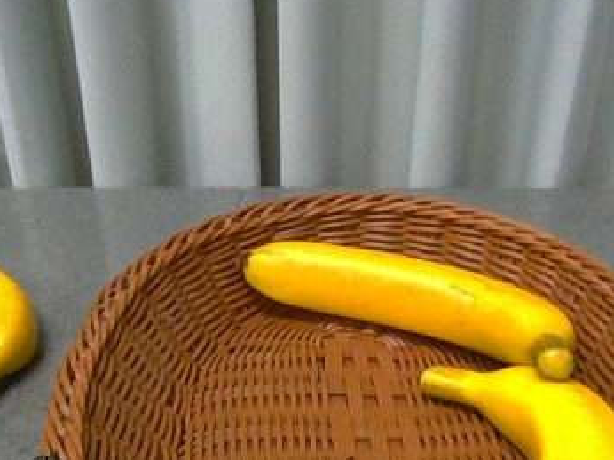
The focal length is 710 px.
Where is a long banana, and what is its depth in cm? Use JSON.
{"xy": [481, 313], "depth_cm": 35.4}
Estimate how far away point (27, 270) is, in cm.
50.0
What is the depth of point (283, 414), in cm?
34.6
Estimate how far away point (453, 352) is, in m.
0.388
